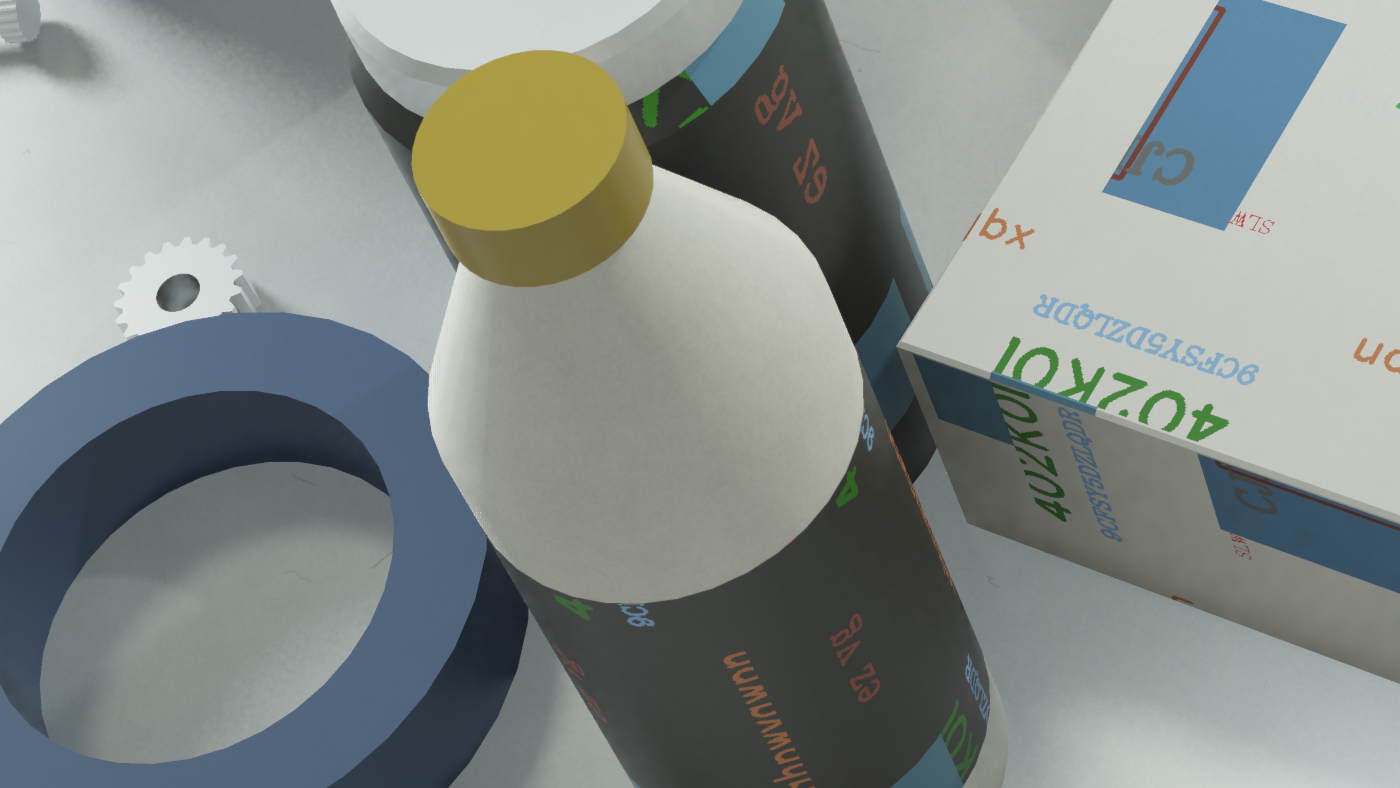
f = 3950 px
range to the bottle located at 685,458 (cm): 54.5
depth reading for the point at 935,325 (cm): 63.7
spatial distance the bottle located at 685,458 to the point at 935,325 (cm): 10.2
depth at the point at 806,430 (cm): 55.3
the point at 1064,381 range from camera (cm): 62.4
